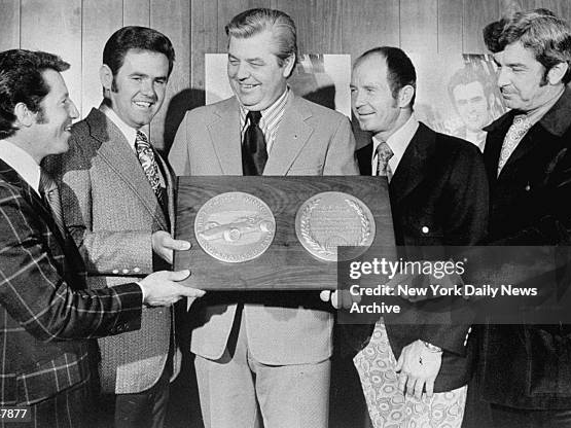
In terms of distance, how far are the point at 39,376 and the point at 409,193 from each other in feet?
3.20

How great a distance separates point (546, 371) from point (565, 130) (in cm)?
64

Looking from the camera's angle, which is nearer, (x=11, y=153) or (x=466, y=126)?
(x=11, y=153)

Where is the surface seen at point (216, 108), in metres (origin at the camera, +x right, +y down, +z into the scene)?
(-0.18, -0.27, 1.72)

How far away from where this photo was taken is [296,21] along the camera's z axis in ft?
5.82

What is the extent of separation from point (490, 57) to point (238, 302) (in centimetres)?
95

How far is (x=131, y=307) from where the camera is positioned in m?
1.50

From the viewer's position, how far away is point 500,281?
5.74 ft

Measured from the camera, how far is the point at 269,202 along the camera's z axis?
5.30 ft

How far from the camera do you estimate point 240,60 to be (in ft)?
5.61

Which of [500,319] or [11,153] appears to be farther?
[500,319]

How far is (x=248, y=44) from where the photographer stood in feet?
5.61

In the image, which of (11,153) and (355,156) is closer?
(11,153)

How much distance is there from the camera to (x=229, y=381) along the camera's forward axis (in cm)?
165

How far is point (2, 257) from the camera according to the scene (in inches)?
51.6

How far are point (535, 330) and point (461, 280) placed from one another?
0.80ft

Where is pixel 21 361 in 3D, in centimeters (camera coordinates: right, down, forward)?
(-56, 31, 139)

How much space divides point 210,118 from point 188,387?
697 mm

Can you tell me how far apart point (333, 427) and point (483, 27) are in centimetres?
115

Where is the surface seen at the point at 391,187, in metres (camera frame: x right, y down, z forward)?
(0.27, -0.07, 1.71)

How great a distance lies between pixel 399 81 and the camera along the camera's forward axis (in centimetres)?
176
